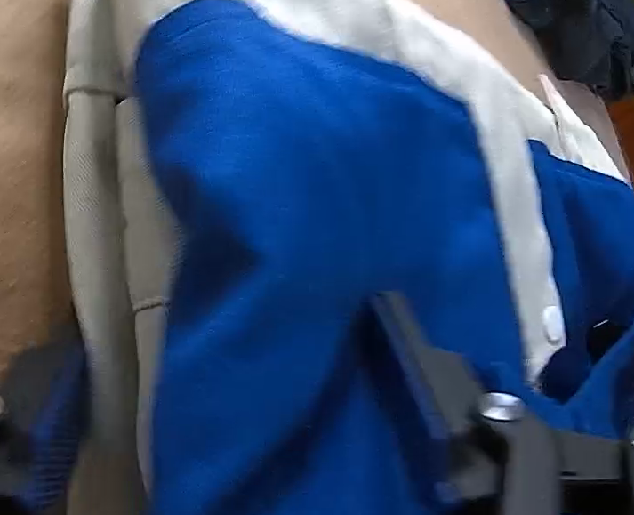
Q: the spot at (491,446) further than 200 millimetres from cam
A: no
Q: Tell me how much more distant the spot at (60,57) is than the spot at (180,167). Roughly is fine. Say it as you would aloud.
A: thirty-five millimetres
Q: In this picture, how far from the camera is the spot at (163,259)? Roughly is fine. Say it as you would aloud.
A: one hundred one millimetres
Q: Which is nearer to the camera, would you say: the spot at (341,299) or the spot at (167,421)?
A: the spot at (167,421)
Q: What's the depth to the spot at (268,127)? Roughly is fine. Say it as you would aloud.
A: ninety-nine millimetres
